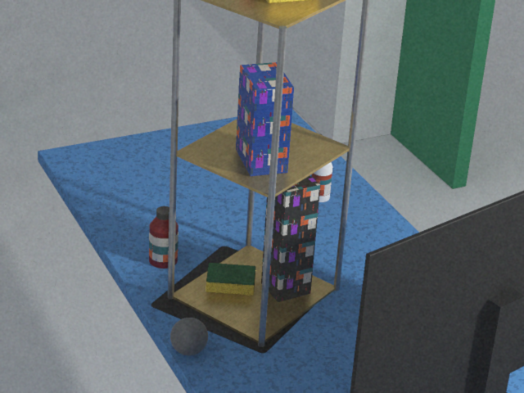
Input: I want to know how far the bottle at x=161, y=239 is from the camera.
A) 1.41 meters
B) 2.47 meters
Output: B
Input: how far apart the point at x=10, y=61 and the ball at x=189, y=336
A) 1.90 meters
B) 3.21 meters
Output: B
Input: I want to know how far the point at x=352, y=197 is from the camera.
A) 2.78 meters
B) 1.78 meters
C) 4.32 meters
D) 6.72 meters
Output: A
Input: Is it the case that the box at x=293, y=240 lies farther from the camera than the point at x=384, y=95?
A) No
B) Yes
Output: A
